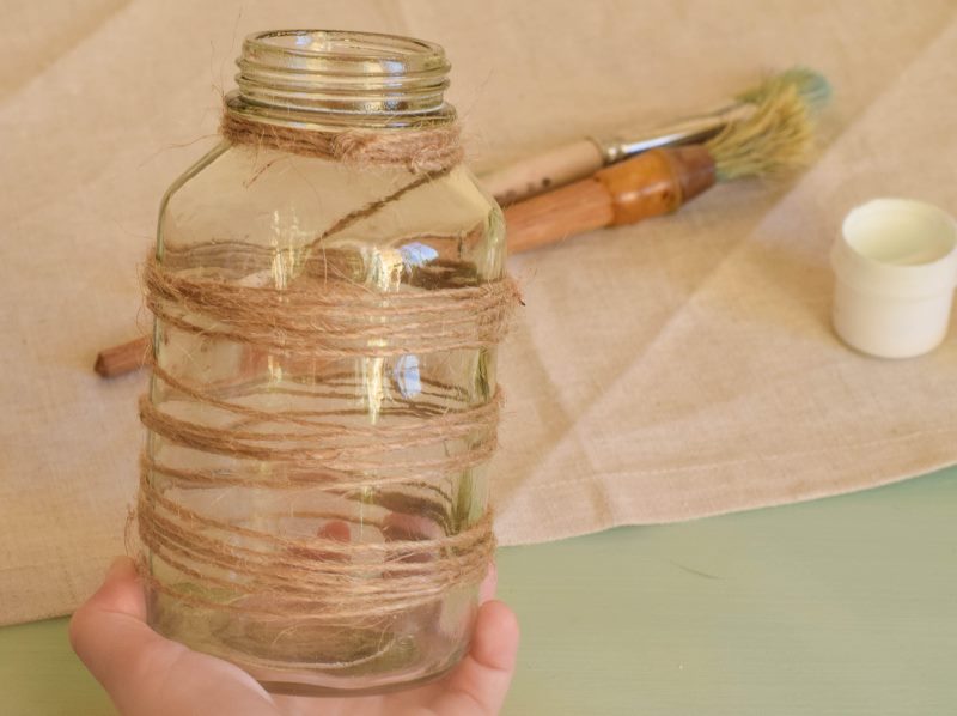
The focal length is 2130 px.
The clear glass jar at (294,250) is how far from the camera in centimetres? Number only.

55

Let me know the depth of the jar rim at (343,53). Report lengths in centimetres. Number only.

55

Assess if the spot at (779,364) is at a larger distance from the camera than the threaded jar neck at (341,80).

yes

Is the distance from the camera to the spot at (836,451) smaller than the distance from the camera to the spot at (397,184)?

no

Distance of the spot at (433,135) from the lens in centimetres? Number only.

55

Length of the straight line joining the clear glass jar at (294,250) and the jar rim at (343,53) in centimetres? Number only.

5

